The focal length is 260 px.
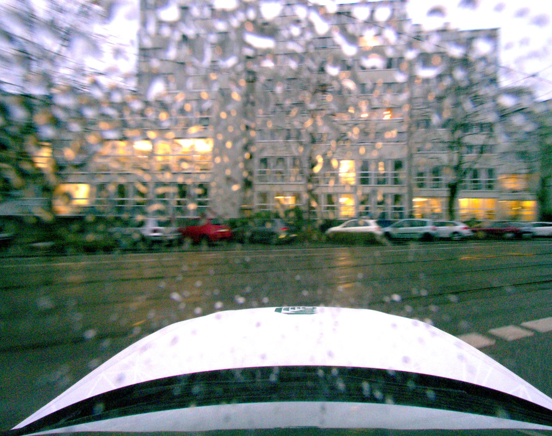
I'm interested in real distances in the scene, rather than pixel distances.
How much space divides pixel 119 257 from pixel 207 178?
12852 mm

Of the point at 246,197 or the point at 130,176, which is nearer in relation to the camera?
the point at 130,176

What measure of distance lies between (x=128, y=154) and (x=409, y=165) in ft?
89.4

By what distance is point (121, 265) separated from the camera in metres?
7.98

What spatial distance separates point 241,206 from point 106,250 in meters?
17.1

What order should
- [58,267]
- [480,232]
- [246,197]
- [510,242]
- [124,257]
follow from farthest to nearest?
[246,197] → [480,232] → [510,242] → [124,257] → [58,267]

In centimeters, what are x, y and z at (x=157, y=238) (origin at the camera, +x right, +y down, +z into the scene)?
(-544, 92, 1239)

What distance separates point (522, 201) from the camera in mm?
30604

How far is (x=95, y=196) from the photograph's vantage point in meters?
23.3

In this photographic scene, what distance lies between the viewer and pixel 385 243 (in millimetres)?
14689

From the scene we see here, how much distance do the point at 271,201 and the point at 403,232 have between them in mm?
14117

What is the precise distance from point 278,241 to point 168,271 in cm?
783

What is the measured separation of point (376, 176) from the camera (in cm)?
2743

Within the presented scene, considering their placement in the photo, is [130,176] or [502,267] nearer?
[502,267]

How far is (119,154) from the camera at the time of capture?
22779mm

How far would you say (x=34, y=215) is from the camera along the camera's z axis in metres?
24.3

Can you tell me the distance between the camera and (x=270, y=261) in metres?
8.20

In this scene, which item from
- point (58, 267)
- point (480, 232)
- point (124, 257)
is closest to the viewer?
point (58, 267)

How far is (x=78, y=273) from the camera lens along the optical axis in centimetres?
670

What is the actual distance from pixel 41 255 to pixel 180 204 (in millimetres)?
16653

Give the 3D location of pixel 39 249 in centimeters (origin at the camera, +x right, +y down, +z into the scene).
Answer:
(-939, 121, 1096)

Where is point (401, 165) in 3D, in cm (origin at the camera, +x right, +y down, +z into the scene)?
(1462, -604, 2883)

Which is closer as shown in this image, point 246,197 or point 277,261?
point 277,261
